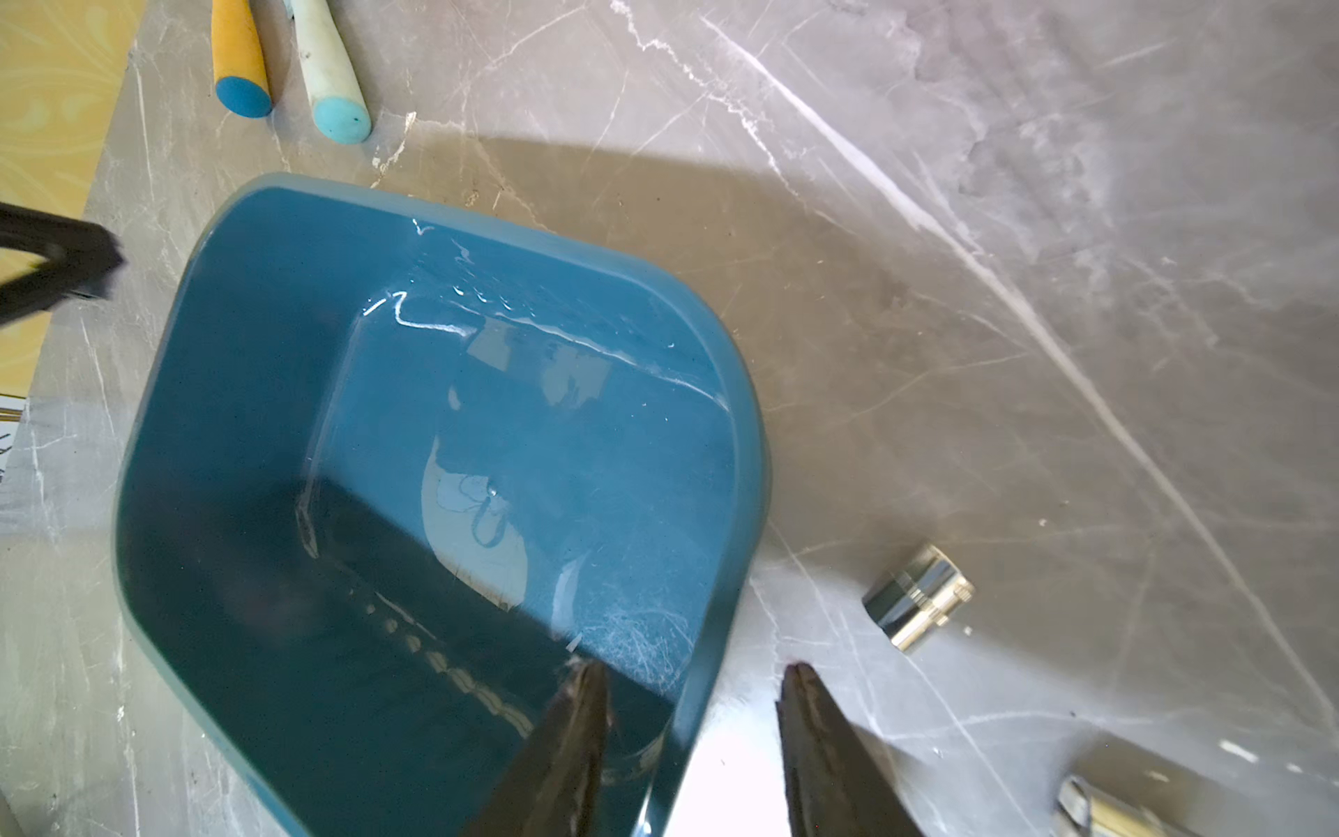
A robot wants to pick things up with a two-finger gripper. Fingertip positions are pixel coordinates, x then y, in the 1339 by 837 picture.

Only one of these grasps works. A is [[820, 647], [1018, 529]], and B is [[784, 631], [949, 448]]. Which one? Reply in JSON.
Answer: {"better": "A", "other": "misses"}

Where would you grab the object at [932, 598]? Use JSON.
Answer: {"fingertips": [[868, 537], [969, 655]]}

